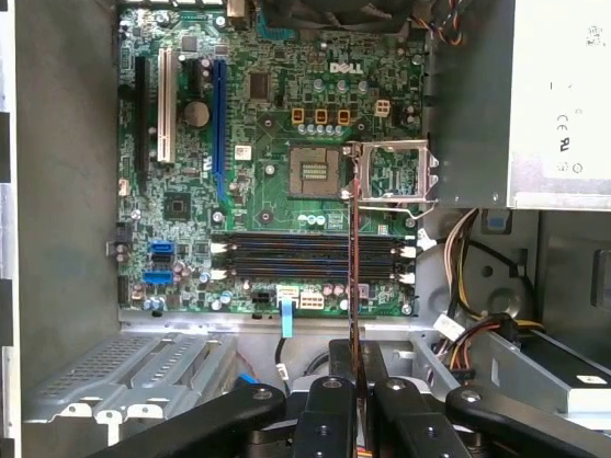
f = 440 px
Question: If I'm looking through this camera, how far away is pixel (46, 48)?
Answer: around 26.6 cm

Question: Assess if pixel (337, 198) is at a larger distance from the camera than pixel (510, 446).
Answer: yes

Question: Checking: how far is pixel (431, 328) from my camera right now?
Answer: around 36.4 cm

